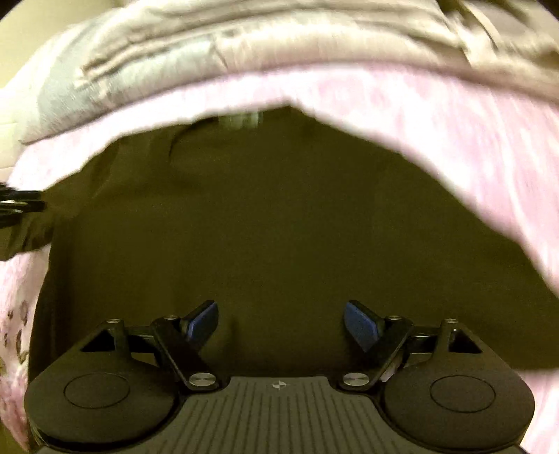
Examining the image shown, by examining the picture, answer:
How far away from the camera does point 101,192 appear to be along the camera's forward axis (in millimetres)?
308

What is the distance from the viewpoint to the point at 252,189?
25.6cm

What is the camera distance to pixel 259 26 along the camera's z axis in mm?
301

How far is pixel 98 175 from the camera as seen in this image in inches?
12.85

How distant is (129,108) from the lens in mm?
400

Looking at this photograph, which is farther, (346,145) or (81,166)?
(81,166)

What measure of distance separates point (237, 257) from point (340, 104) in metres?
0.23

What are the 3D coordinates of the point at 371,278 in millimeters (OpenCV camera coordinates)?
(76, 30, 202)

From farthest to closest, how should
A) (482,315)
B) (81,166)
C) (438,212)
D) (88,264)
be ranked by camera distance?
(81,166) > (88,264) > (438,212) > (482,315)

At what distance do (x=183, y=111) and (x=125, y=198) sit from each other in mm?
165

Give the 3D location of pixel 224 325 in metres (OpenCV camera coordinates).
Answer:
(-0.044, 0.070, 0.208)

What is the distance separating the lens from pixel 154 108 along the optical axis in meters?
0.38

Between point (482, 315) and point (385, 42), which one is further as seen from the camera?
point (385, 42)

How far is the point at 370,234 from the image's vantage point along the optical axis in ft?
0.71

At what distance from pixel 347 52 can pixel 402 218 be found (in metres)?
0.27

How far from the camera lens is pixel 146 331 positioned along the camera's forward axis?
8.4 cm

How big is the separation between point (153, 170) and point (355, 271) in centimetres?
26.2
